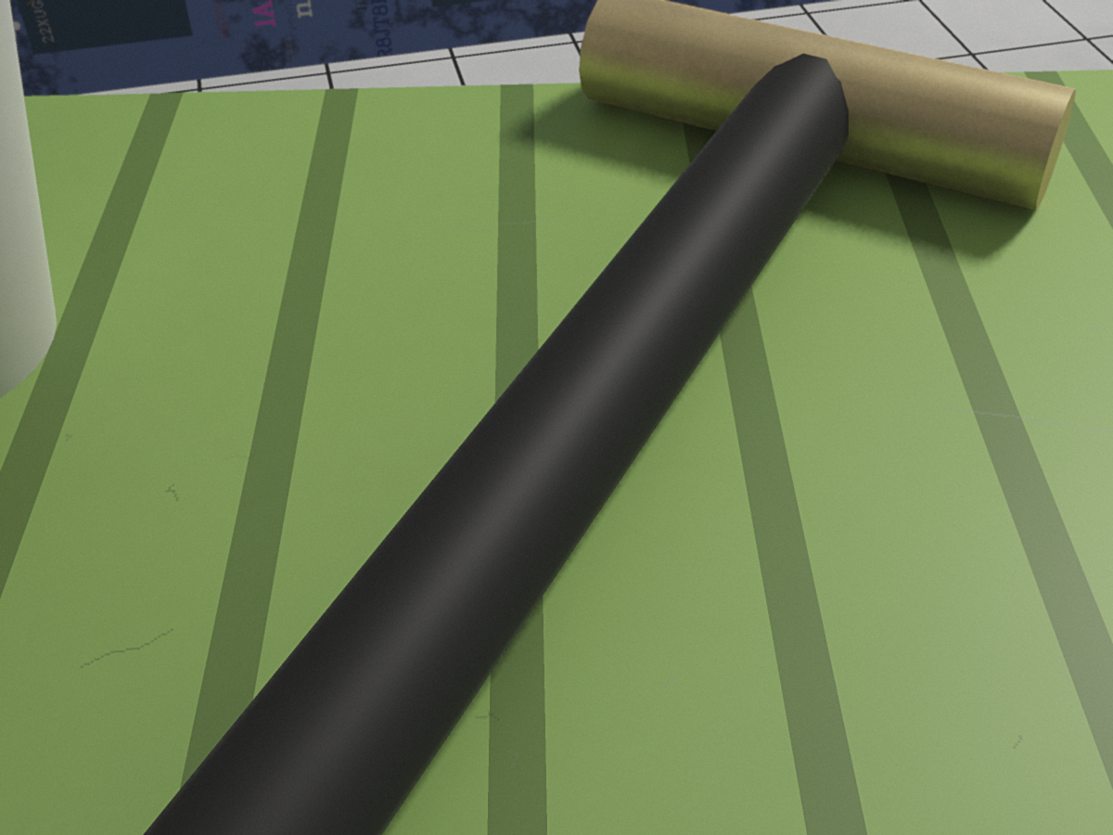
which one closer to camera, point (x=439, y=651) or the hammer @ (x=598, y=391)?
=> point (x=439, y=651)
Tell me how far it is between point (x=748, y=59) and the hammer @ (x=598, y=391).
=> 11.9cm
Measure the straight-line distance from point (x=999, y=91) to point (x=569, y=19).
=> 50.5cm
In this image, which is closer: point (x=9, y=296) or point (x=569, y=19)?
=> point (x=9, y=296)
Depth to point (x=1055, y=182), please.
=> 30.7cm
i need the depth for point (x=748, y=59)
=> 30.4cm
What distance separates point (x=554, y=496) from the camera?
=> 20.7cm
